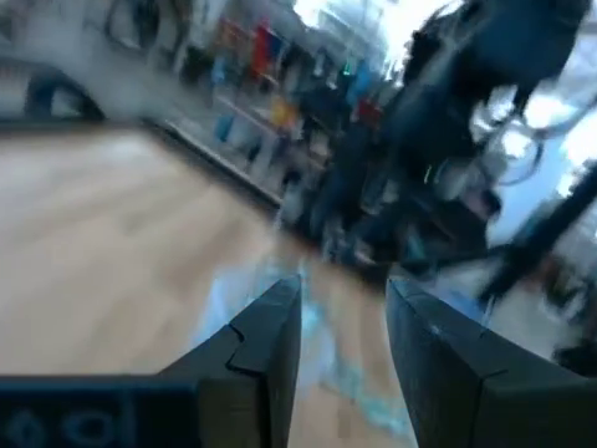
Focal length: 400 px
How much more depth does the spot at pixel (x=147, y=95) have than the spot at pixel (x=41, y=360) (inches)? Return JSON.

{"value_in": 151.2}

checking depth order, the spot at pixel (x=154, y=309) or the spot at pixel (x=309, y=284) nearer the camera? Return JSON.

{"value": "spot at pixel (x=154, y=309)"}

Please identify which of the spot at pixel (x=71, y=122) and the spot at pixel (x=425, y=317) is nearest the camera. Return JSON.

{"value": "spot at pixel (x=425, y=317)"}

